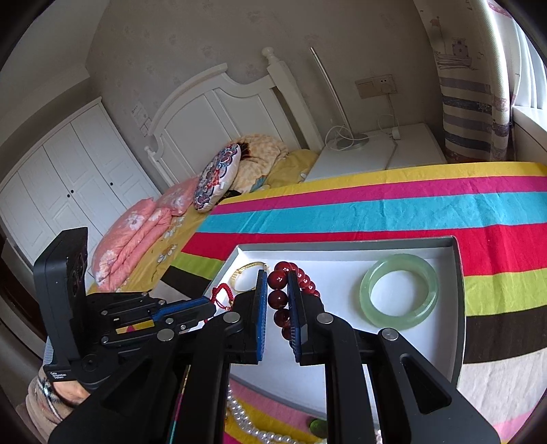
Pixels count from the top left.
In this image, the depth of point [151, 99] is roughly 1243 mm.
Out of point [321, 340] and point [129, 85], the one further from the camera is point [129, 85].
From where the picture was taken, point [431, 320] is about 133 mm away.
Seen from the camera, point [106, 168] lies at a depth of 1636 mm.
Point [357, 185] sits 337 mm from the camera.
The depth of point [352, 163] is 699 mm.
